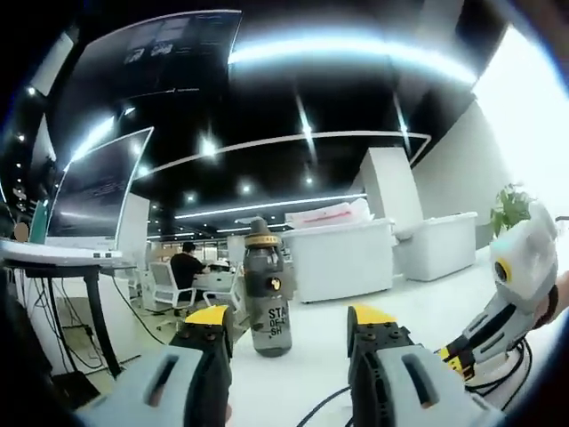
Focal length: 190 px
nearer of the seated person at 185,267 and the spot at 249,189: The seated person at 185,267.
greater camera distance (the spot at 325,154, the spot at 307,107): The spot at 325,154.
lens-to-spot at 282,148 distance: 10.8 feet.
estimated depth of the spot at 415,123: 7.9 feet.
